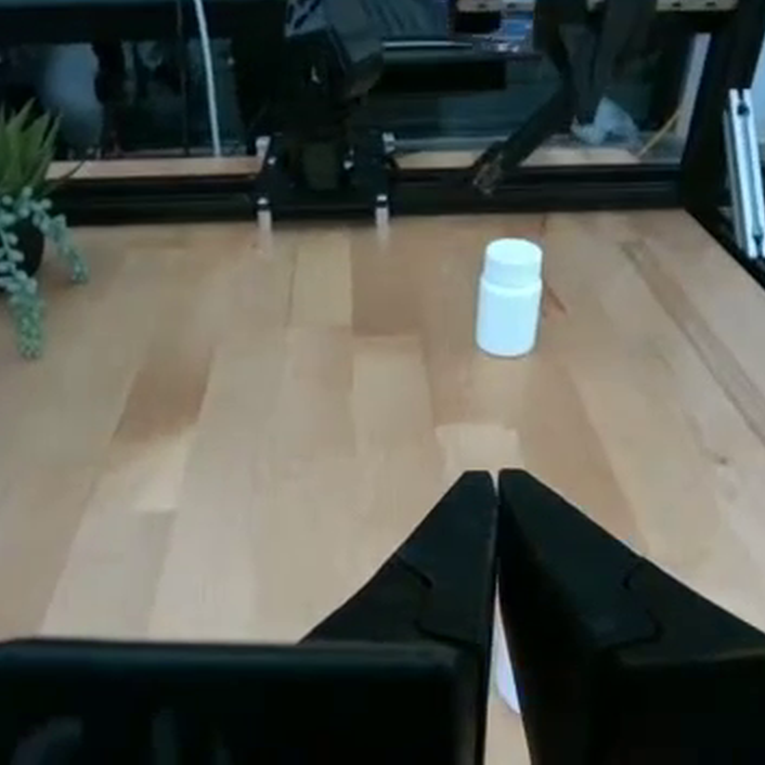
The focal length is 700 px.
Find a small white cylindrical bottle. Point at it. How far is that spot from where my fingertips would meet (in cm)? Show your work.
Where the fingertips would meet: pixel (474, 505), depth ≈ 11.0 cm
Small white cylindrical bottle: pixel (512, 276), depth ≈ 43.6 cm
Forward = object depth - fingertip depth = 43.6 - 11.0 = 32.6 cm
Right of the fingertips ≈ 5.3 cm
Down from the fingertips ≈ -8.5 cm
Straight-line distance = sqrt(forward^2 + right^2 + down^2) = sqrt(32.6^2 + 5.3^2 + (-8.5)^2) = 34.1 cm
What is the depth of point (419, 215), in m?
0.652
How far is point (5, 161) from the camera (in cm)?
50.8
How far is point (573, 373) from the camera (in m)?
0.454
